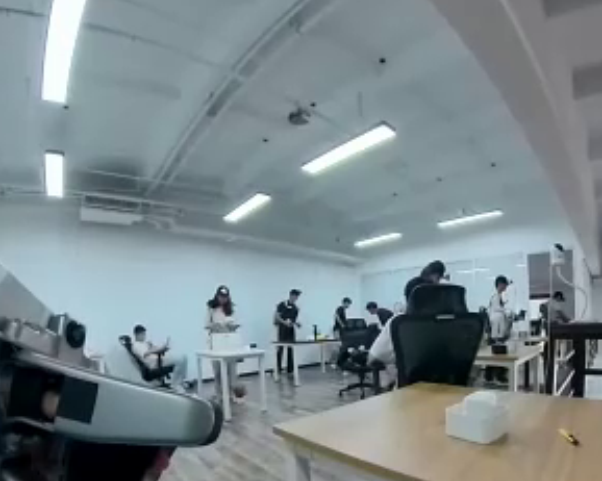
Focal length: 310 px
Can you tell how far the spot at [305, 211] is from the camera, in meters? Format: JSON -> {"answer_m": 7.25}
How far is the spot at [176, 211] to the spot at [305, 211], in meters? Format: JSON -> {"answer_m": 2.70}
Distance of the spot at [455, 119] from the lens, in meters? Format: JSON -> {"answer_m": 3.96}
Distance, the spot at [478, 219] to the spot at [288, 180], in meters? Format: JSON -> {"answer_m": 3.71}
